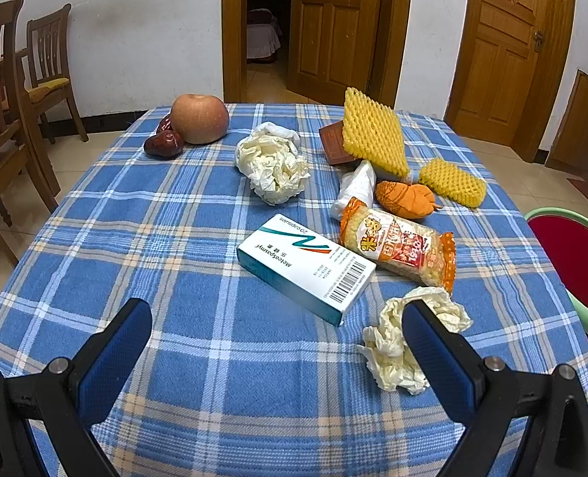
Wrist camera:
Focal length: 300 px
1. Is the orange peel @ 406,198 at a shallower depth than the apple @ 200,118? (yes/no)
yes
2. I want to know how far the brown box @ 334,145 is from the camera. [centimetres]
31.6 cm
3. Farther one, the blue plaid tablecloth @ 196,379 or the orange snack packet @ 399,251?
the orange snack packet
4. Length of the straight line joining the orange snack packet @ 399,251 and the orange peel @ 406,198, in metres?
0.074 m
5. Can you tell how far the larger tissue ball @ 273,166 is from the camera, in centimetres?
24.8 cm
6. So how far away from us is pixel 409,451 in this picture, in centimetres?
13.0 cm
